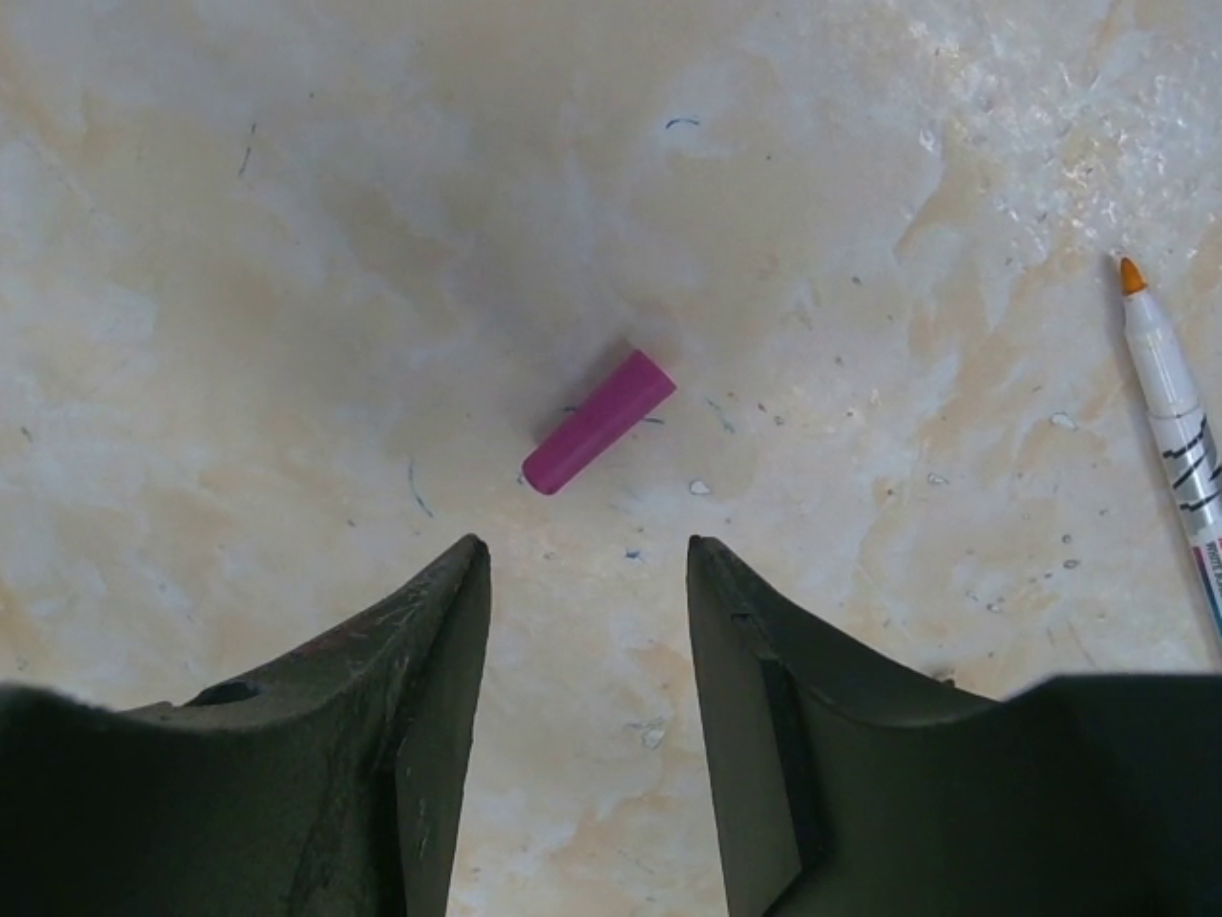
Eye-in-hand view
Query: Figure out the length of the magenta cap.
Result: 1.6 inches.
Query: Any idea how wide the magenta cap is?
Result: 0.4 inches.
